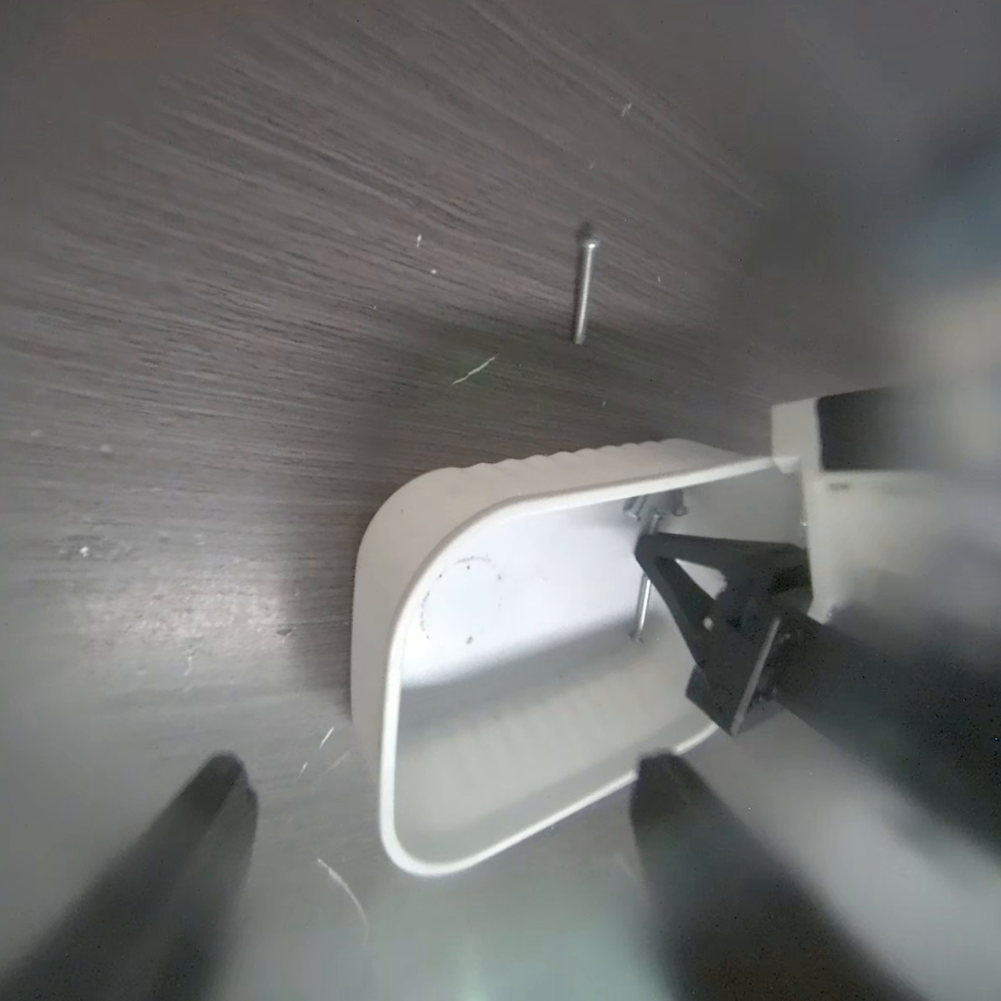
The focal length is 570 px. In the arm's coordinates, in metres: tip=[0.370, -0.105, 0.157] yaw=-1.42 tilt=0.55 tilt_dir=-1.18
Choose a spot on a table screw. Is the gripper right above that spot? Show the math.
Table screw: pixel (583, 282)
Where the gripper would land: (229, 507)
Error right in the image ~ 0.161 m
Error up in the image ~ 0.070 m
Image right, in the arm's axes = (cos(yaw), sin(yaw)) = (cos(-1.42), sin(-1.42)) = (0.150, -0.989)
Image up, in the arm's axes = (-sin(yaw), cos(yaw)) = (0.989, 0.150)
Move = error right * image right + error up * image up = 0.161 * (0.150, -0.989) + 0.070 * (0.989, 0.150) = (0.093, -0.149) m
Goal = tip + move = (0.370, -0.105) + (0.093, -0.149) = (0.463, -0.254) m
Length of the move = sqrt(0.093**2 + (-0.149)**2) = 0.176 m
Lined up (within 0.02 m)? 0.176 >= 0.02, so no
